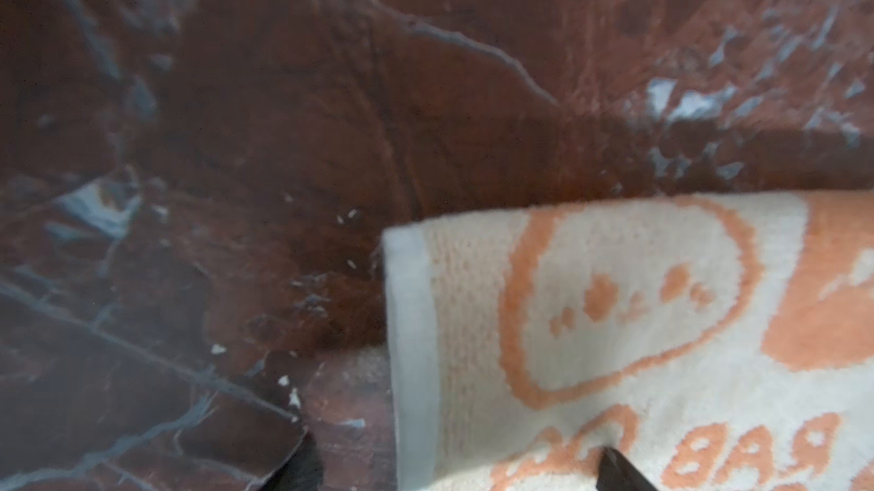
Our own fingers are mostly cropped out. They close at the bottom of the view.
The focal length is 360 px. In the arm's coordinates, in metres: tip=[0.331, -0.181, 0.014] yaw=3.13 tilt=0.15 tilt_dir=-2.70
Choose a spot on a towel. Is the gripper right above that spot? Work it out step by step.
Towel: pixel (737, 338)
Where the gripper would land: (454, 474)
Gap right in the image ≈ 0.065 m
Gap up in the image ≈ 0.038 m
Image right, in the arm's axes = (cos(yaw), sin(yaw)) = (cos(3.13), sin(3.13)) = (-1.000, 0.012)
Image up, in the arm's axes = (-sin(yaw), cos(yaw)) = (-0.012, -1.000)
Move = gap right · image right + gap up · image up = 0.065 · (-1.000, 0.012) + 0.038 · (-0.012, -1.000) = (-0.065, -0.037) m
New position = tip + move = (0.331, -0.181) + (-0.065, -0.037) = (0.266, -0.218) m
Distance to move = √((-0.065)² + (-0.037)²) = 0.075 m
Lined up (within 0.02 m)? 0.075 ≥ 0.02, so no
